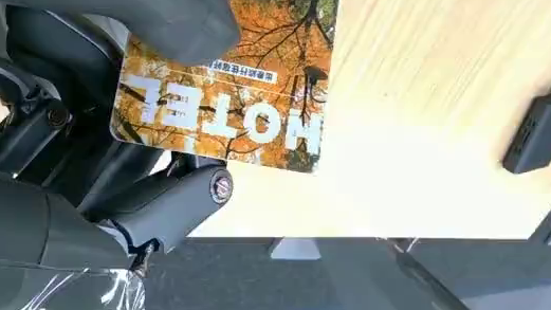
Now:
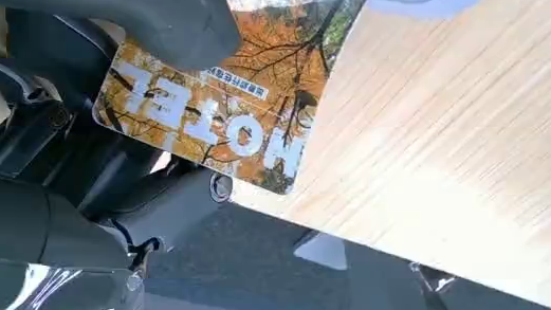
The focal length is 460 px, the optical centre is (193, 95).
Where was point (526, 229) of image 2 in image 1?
[409, 186]
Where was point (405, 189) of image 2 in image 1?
[297, 186]
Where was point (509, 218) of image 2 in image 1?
[392, 182]
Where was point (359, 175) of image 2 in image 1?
[255, 186]
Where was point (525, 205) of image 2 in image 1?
[399, 168]
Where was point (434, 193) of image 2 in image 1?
[322, 181]
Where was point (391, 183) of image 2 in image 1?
[284, 184]
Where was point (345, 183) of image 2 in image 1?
[246, 195]
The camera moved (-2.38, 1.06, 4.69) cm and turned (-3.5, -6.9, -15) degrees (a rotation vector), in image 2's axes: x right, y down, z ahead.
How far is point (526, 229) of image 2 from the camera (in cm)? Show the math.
Same point in image 1: (409, 186)
Lens distortion: small
Without the rotation = (409, 186) rotated by (3.5, 6.9, 15) degrees = (447, 225)
Shift in x = 447 − 526 = -79 px
Pixels from centre = 447 − 193 = 254 px
Depth = (focal length × move right − pixels from centre × move ahead) / shift = (460 × (-2.38) − 254 × 4.69) / (-79) = (-1094.8 − 1191.26) / (-79) = -2286.06 / (-79) = 28.9 cm
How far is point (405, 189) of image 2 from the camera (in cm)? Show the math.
Same point in image 1: (297, 186)
Lens distortion: small
Without the rotation = (297, 186) rotated by (3.5, 6.9, 15) degrees = (330, 191)
Shift in x = 330 − 405 = -75 px
Pixels from centre = 330 − 193 = 137 px
Depth = (focal length × move right − pixels from centre × move ahead) / shift = (460 × (-2.38) − 137 × 4.69) / (-75) = (-1094.8 − 642.53) / (-75) = -1737.33 / (-75) = 23.2 cm
